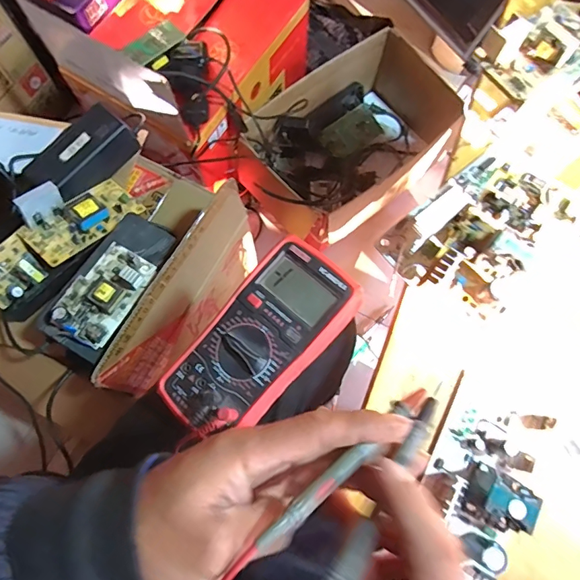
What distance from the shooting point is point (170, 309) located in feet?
1.992

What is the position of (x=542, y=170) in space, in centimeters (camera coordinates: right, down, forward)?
(23.3, -11.0, 41.4)

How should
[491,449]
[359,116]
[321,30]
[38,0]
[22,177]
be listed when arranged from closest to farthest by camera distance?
[491,449]
[22,177]
[38,0]
[359,116]
[321,30]

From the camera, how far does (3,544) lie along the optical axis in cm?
22.9

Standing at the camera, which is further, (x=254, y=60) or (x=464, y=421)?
(x=254, y=60)

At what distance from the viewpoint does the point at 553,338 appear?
0.379 meters

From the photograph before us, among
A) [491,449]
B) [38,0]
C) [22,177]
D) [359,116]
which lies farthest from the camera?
[359,116]

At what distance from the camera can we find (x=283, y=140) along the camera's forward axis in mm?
947

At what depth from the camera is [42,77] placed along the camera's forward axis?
0.976 metres

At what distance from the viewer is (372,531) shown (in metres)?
0.213

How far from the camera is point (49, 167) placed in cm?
63.6

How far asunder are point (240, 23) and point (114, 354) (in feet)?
2.121

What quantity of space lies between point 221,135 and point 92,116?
243mm

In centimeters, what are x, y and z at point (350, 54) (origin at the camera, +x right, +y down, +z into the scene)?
(12.0, -47.1, 89.7)

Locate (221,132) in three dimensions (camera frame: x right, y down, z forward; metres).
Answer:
(-0.122, -0.282, 0.804)

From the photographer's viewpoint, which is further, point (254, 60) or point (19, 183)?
point (254, 60)

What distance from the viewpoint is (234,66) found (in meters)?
0.779

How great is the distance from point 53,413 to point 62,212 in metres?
0.277

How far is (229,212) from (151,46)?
33.0 centimetres

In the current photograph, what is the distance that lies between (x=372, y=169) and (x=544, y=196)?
2.077 feet

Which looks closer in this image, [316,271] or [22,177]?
[316,271]

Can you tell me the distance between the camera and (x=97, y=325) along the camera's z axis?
0.543m

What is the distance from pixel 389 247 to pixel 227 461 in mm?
238
